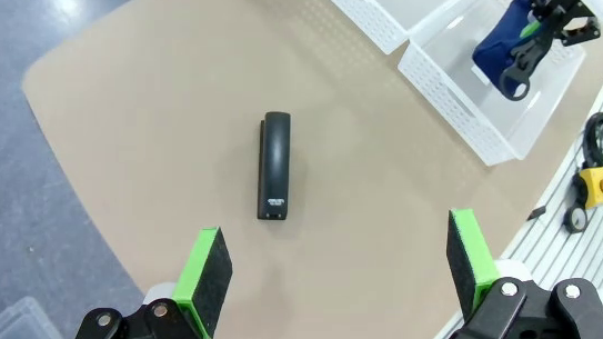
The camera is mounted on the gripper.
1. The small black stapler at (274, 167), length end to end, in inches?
4.6 inches.
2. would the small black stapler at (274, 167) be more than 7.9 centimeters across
No
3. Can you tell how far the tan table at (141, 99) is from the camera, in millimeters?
Estimated at 475 millimeters.
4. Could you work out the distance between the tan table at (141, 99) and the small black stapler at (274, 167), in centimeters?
About 19.3 centimeters.
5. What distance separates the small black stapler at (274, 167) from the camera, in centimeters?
The small black stapler at (274, 167) sits about 42.1 centimeters away.
